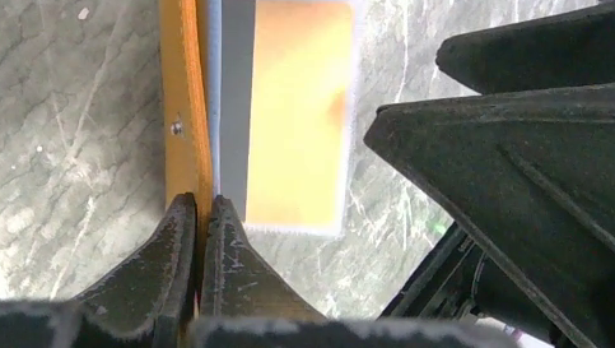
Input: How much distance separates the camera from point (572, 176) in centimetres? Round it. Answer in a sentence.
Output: From the lens, point (572, 176) is about 14 cm away.
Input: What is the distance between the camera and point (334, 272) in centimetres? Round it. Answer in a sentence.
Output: Seen from the camera, point (334, 272) lies at a depth of 31 cm.
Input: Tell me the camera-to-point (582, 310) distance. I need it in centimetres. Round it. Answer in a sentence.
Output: The distance from the camera to point (582, 310) is 14 cm.
